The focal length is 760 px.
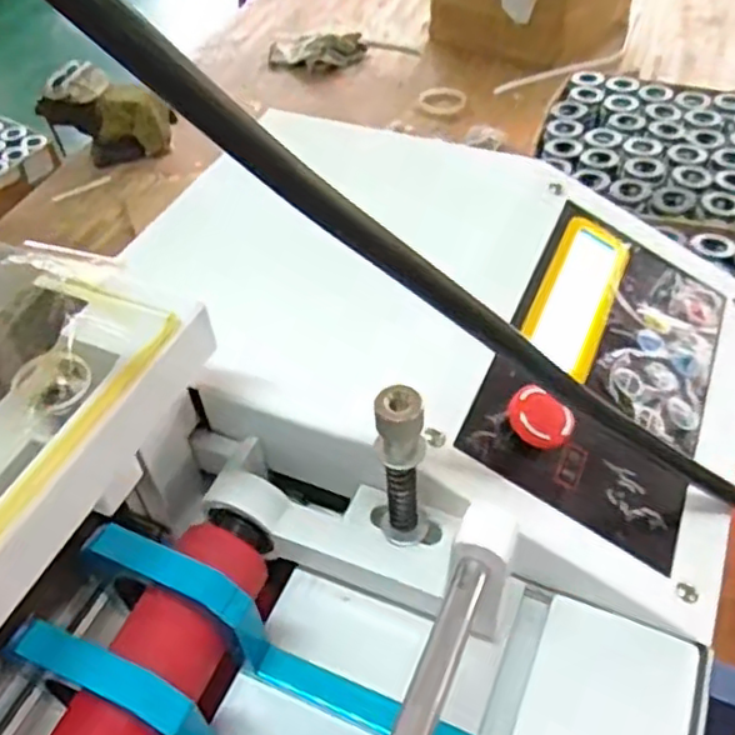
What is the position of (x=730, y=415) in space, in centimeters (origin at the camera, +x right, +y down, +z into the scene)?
(14.9, 2.0, 31.2)

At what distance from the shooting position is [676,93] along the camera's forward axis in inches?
40.74

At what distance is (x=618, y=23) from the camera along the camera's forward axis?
1.595 metres

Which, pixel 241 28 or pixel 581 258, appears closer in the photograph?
pixel 581 258

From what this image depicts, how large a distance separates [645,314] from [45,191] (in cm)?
112.0

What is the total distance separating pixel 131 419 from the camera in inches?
8.35

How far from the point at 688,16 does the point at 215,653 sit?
179.8 cm

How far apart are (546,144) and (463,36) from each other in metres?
0.721

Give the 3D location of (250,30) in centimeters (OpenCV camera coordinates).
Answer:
(-26.0, -75.0, 168.6)

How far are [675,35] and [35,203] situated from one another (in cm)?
129.0

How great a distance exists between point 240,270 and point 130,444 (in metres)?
0.146

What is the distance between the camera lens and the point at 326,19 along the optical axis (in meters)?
1.725

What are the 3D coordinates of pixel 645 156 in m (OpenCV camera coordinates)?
(0.339, -0.257, 0.924)

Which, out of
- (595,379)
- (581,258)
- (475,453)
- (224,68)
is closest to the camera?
(475,453)

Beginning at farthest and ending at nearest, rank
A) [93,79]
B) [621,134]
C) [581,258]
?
[93,79] → [621,134] → [581,258]

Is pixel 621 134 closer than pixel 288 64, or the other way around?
pixel 621 134

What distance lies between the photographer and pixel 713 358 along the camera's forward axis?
12.88 inches

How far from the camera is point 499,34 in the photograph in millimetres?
1502

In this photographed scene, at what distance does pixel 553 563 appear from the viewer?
0.256 m

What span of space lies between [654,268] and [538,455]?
13.2cm

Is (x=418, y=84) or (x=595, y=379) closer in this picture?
(x=595, y=379)

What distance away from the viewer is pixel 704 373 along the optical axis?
12.61 inches

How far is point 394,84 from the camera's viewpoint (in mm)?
1475
